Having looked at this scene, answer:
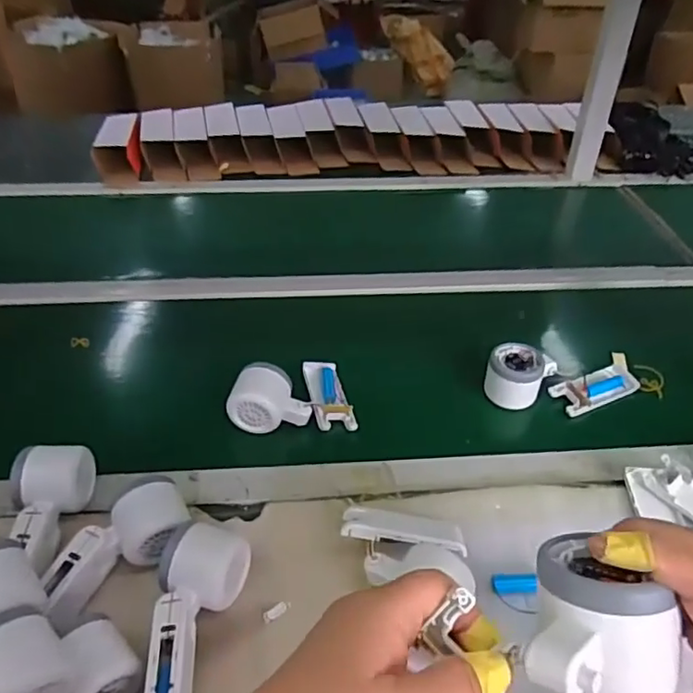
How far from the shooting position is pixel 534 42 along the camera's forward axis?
2501 millimetres

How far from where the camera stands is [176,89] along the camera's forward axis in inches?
89.95

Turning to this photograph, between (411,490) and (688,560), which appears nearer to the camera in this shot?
(688,560)

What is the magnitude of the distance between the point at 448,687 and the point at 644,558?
0.095 meters

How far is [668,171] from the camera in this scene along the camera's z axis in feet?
3.524

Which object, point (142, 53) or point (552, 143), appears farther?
point (142, 53)

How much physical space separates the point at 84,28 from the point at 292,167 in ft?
5.336

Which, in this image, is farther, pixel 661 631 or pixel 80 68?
pixel 80 68

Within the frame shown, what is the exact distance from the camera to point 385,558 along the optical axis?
462 millimetres

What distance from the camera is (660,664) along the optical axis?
0.804 ft

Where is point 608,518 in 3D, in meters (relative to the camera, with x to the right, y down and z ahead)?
(0.228, 0.150, 0.511)

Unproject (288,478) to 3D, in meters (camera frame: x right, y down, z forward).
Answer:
(-0.055, 0.125, 0.558)

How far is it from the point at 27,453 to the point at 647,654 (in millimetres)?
469

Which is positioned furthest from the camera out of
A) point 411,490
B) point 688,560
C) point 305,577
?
point 411,490

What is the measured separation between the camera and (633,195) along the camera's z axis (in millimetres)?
1053

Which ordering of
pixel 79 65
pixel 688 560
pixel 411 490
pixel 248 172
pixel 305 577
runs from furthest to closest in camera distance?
pixel 79 65, pixel 248 172, pixel 411 490, pixel 305 577, pixel 688 560

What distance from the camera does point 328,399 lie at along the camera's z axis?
0.628 metres

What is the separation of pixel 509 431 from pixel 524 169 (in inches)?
24.07

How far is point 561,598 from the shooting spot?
25.2cm

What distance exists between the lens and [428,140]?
1.090 meters

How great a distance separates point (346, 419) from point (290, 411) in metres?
0.060

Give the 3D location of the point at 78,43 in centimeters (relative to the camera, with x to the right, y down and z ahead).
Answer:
(-93.1, -104.9, 203.1)

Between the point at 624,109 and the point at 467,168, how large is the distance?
0.448 metres
